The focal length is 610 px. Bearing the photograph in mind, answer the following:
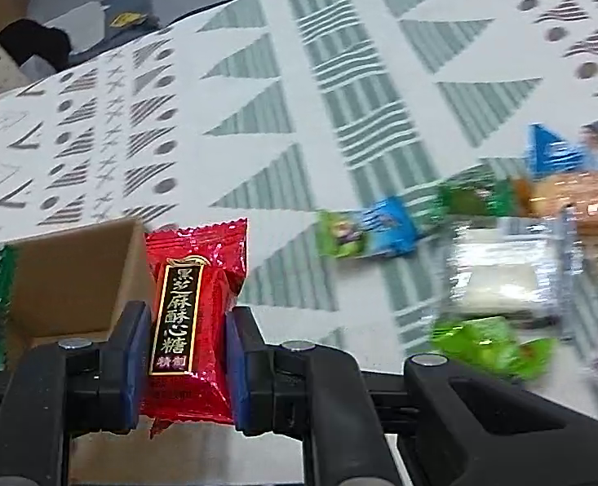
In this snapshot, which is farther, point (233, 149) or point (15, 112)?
point (15, 112)

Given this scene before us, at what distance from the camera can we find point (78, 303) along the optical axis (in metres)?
0.340

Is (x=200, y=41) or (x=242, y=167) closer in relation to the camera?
(x=242, y=167)

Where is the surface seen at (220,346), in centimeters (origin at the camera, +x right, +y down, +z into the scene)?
(-1.6, 2.3, 13.0)

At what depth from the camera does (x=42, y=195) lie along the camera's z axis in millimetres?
504

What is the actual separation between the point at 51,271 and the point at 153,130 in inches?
8.25

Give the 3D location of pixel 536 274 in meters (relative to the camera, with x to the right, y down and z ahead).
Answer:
(0.117, 0.017, 0.282)

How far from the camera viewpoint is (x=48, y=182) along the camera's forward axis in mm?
513

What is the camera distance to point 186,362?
0.412 ft

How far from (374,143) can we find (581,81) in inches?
6.05

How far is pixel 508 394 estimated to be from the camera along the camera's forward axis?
8.5cm

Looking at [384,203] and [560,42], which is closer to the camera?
[384,203]

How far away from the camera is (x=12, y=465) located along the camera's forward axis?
6.0 cm

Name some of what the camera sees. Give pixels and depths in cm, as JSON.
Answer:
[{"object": "red candy packet", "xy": [191, 327], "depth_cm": 13.1}, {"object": "bed", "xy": [418, 56], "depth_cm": 44.4}]

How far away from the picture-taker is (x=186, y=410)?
12.9 cm

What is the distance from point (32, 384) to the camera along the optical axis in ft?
0.260

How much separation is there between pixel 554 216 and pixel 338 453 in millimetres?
260
